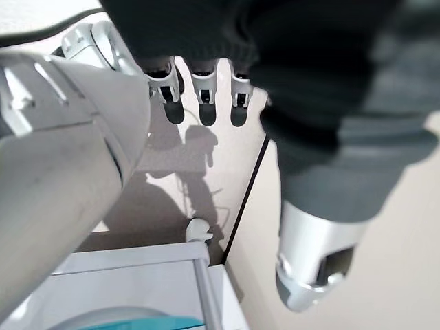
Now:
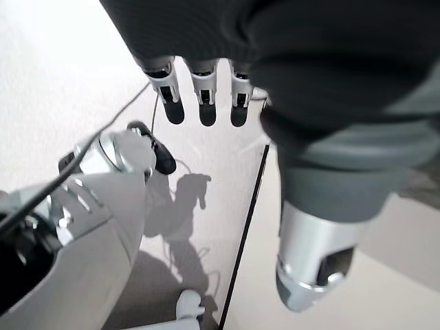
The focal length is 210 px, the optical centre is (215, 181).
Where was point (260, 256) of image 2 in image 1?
[270, 190]
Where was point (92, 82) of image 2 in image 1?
out of view
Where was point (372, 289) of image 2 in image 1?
[392, 214]
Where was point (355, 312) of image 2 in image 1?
[367, 236]
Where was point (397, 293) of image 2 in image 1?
[421, 216]
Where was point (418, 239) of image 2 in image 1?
out of view
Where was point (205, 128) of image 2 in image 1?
hidden
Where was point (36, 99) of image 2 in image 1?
out of view
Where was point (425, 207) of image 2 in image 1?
out of view
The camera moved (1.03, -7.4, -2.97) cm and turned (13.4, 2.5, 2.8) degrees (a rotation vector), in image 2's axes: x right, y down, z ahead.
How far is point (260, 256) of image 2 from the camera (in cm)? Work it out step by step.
Same point in image 1: (270, 190)
Lens distortion: small
Without the rotation = (270, 190) rotated by (-13.4, -2.5, -2.8) degrees = (264, 238)
Parallax in y = 238 - 256 = -18 px
Pixels from centre = 238 - 181 = 57 px
Depth = (focal length * move down - pixels from centre * move ahead) / parallax = (210 * (-7.4) - 57 * (-2.97)) / (-18) = (-1554 - (-169.29)) / (-18) = -1384.71 / (-18) = 76.9 cm
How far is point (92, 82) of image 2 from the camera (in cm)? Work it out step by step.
Same point in image 1: out of view, so can't triangulate
Depth by eye: about 60.6 cm
